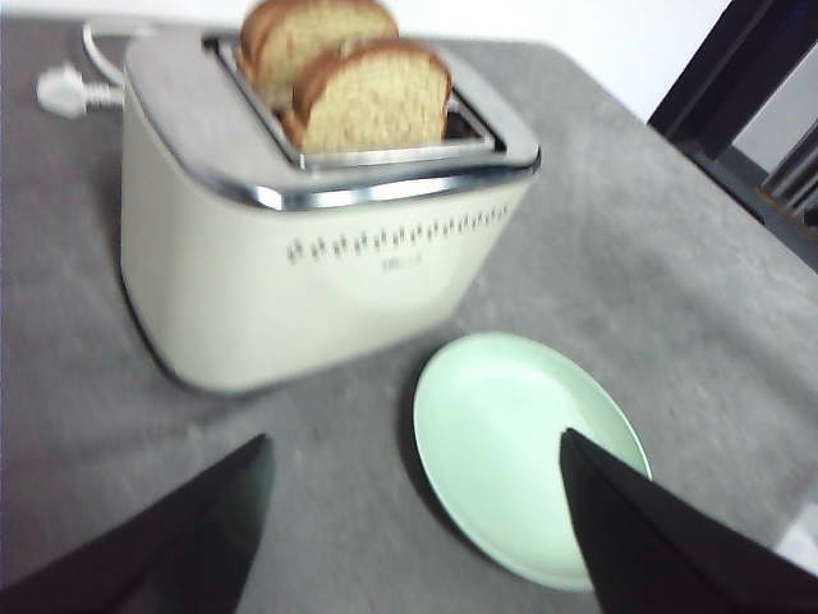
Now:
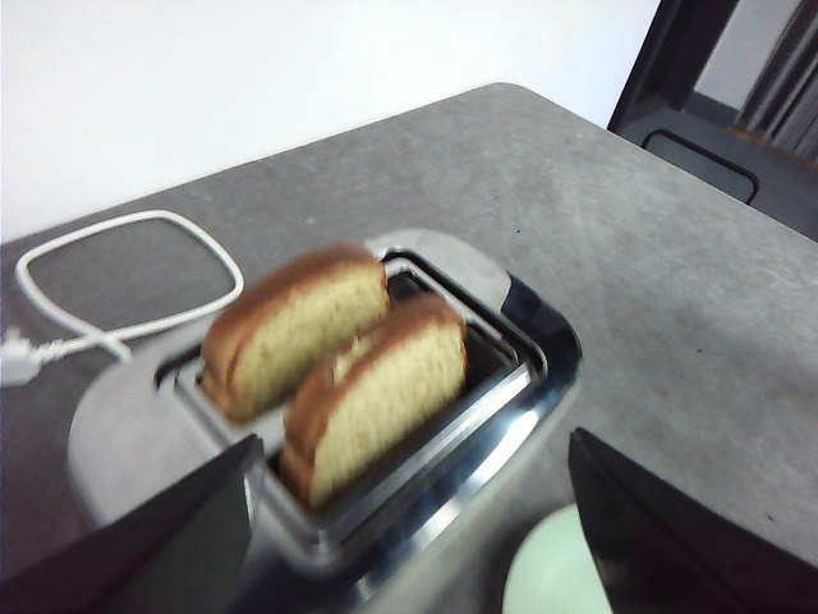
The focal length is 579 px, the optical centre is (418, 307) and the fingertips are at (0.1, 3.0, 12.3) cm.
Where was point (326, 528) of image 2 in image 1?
[307, 155]
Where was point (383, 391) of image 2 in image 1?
[374, 93]
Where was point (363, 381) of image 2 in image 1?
[362, 65]
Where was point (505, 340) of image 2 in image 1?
[481, 131]
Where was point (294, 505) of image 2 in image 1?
[287, 140]
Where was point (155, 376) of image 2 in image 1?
[201, 40]
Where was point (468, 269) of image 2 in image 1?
[468, 80]
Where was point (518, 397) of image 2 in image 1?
[480, 155]
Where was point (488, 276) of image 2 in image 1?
[484, 90]
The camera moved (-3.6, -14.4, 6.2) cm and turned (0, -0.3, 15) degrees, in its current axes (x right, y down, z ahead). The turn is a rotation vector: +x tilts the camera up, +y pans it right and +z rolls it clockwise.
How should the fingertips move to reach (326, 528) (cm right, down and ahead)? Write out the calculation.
In image 1: (307, 155)
Lens distortion: small
With the camera's turn undone = (307, 155) rotated by (0, 0.3, -15) degrees = (275, 189)
Parallax in y = 189 − 528 = -339 px
Pixels from centre = 189 − 307 = -118 px
Depth = (focal length × move down − pixels from centre × move ahead) / parallax = (579 × (-14.4) − (-118) × 6.2) / (-339) = (-8337.6 − (-731.6)) / (-339) = -7606 / (-339) = 22.4 cm
Right of the camera = (x − centre x) × depth / focal length = (326 − 418) × 22.4 / 579 = -3.6 cm
Down from the camera = (y − centre y) × depth / focal length = (528 − 307) × 22.4 / 579 = 8.5 cm
Offset = (right, down, depth) − fingertips = (-3.6, 8.5, 22.4) − (0.1, 3.0, 12.3) = (-3.7, 5.5, 10.1) cm
If I closed now, would that point be between the fingertips? no
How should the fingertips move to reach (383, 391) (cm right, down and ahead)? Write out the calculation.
In image 1: (374, 93)
Lens distortion: small
With the camera's turn undone = (374, 93) rotated by (0, 0.3, -15) degrees = (323, 111)
Parallax in y = 111 − 391 = -280 px
Pixels from centre = 111 − 307 = -196 px
Depth = (focal length × move down − pixels from centre × move ahead) / parallax = (579 × (-14.4) − (-196) × 6.2) / (-280) = (-8337.6 − (-1215.2)) / (-280) = -7122.4 / (-280) = 25.4 cm
Right of the camera = (x − centre x) × depth / focal length = (383 − 418) × 25.4 / 579 = -1.5 cm
Down from the camera = (y − centre y) × depth / focal length = (391 − 307) × 25.4 / 579 = 3.7 cm
Offset = (right, down, depth) − fingertips = (-1.5, 3.7, 25.4) − (0.1, 3.0, 12.3) = (-1.6, 0.7, 13.1) cm
If I closed now, would that point be between the fingertips? no
